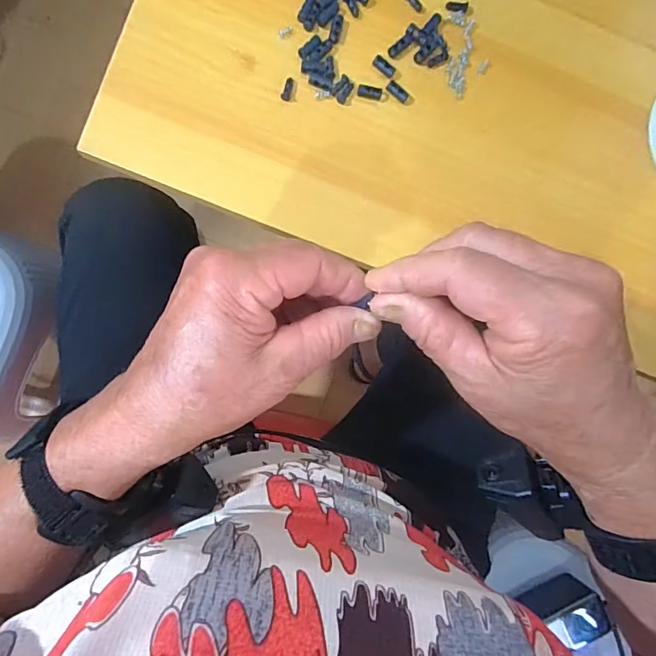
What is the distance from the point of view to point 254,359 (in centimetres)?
17.7

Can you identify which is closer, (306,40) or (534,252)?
(534,252)

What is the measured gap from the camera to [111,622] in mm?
149

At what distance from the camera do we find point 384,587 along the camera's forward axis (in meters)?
0.19

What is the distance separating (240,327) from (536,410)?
11.5 centimetres

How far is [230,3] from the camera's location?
13.44 inches

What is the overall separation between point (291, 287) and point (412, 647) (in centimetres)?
14.8

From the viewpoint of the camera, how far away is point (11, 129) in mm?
759

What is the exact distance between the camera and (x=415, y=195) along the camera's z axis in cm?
36.4

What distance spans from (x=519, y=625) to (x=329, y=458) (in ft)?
0.50

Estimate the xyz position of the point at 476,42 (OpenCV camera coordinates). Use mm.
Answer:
(111, -218, 375)

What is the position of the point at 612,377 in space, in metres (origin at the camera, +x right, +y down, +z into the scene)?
(0.100, 0.018, 0.170)

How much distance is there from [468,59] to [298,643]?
0.40 metres

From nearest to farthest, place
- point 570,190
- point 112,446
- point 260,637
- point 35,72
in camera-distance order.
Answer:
point 260,637 < point 112,446 < point 570,190 < point 35,72

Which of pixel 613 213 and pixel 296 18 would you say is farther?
pixel 613 213

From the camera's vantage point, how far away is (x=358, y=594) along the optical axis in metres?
0.18

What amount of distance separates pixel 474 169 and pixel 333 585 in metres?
0.32

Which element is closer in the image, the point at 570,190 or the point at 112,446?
the point at 112,446

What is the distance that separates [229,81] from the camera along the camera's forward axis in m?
0.34

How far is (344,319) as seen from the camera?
0.661 feet

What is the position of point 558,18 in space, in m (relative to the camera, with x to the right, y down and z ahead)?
(0.177, -0.241, 0.390)

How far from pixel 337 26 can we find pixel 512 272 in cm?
28.4

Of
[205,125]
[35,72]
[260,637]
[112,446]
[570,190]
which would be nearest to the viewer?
[260,637]
